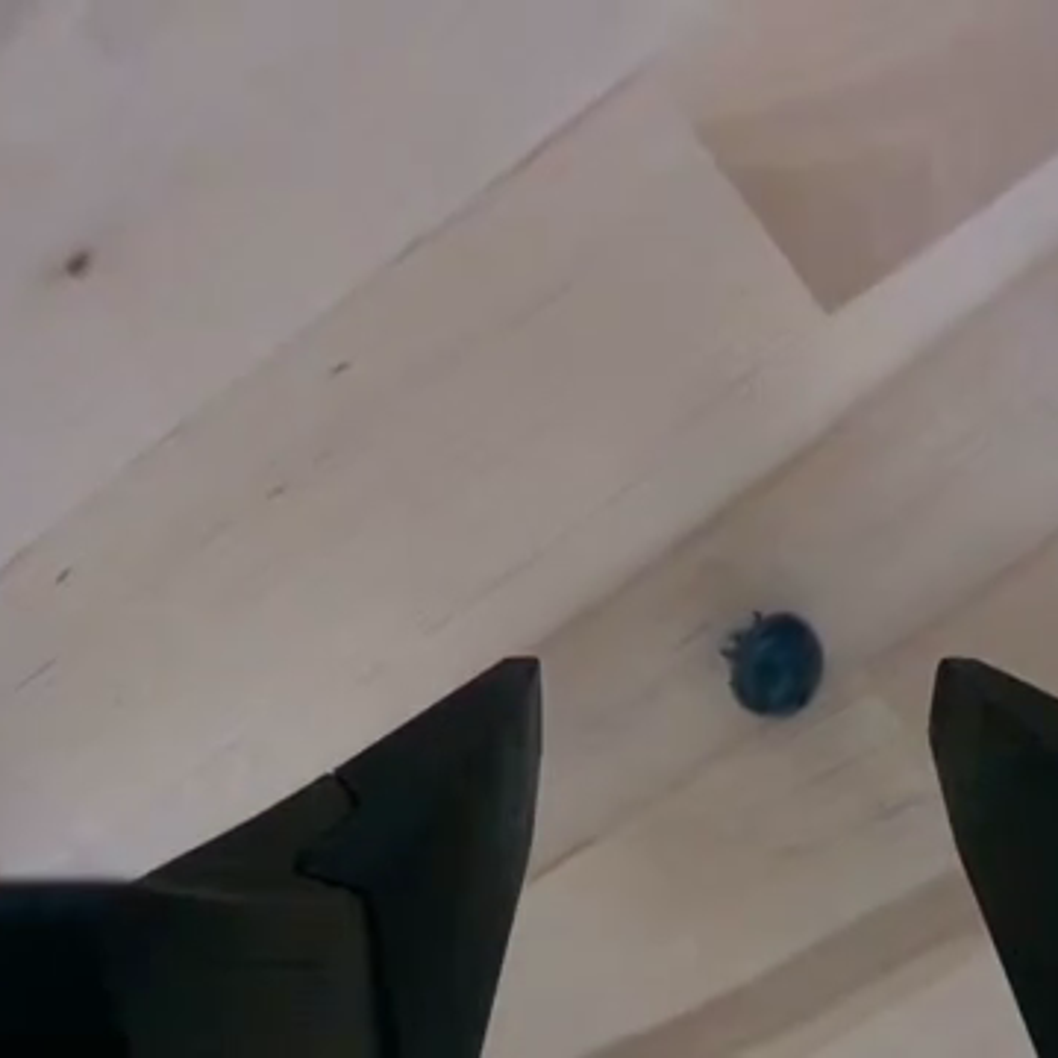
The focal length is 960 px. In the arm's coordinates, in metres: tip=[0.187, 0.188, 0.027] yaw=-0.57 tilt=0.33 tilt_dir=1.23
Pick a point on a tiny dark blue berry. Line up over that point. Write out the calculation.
Tiny dark blue berry: at (774, 648)
Going straight down, the gripper lands at: (713, 653)
Offset right in the image ≈ 0.010 m
Offset up in the image ≈ 0.001 m
Image right, in the arm's axes = (cos(yaw), sin(yaw)) = (cos(-0.57), sin(-0.57)) = (0.842, -0.540)
Image up, in the arm's axes = (-sin(yaw), cos(yaw)) = (0.540, 0.842)
Move = offset right × image right + offset up × image up = 0.010 × (0.842, -0.540) + 0.001 × (0.540, 0.842) = (0.009, -0.005) m
Target = tip + move = (0.187, 0.188) + (0.009, -0.005) = (0.196, 0.183) m
Distance to move = √(0.009² + (-0.005)²) = 0.010 m
Lined up before the move (within 0.02 m)? 0.010 < 0.02, so yes
